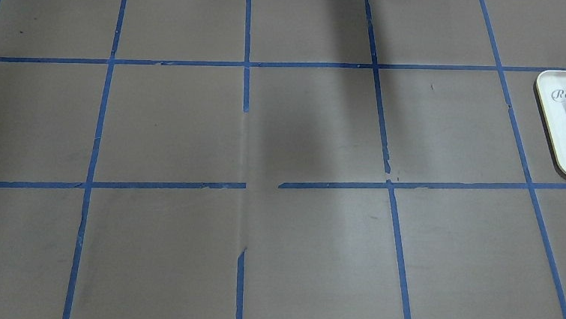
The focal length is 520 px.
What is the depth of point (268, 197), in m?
0.841
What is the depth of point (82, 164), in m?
0.859
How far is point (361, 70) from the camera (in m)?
0.978
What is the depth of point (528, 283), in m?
0.795
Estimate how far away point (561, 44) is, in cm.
102.8
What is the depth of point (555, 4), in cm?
107.9
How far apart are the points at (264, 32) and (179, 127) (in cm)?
25.0
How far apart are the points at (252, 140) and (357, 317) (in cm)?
32.8
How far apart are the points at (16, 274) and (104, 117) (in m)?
0.278
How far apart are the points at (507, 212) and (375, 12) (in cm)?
45.1
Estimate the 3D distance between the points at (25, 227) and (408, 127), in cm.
64.3
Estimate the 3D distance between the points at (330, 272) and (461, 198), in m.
0.253
